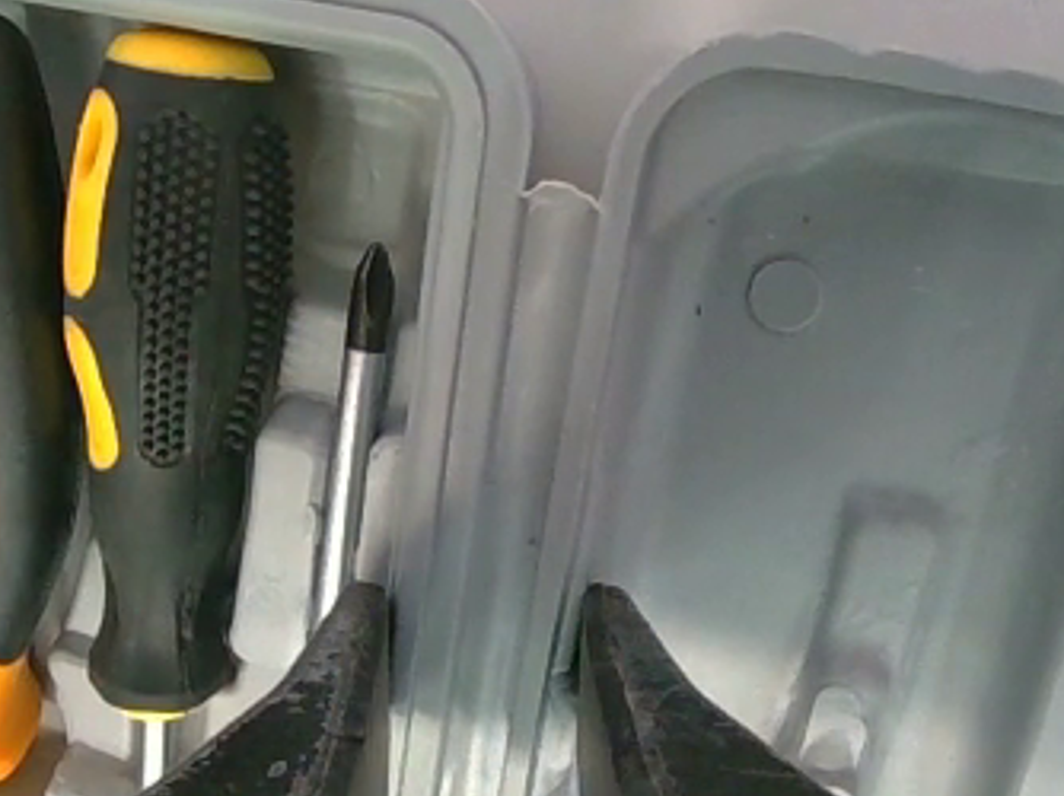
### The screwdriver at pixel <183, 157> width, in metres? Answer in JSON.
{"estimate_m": 0.022}

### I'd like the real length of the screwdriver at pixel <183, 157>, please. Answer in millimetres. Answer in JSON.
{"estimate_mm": 81}

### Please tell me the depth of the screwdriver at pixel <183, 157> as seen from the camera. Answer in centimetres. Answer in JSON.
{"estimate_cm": 12.8}

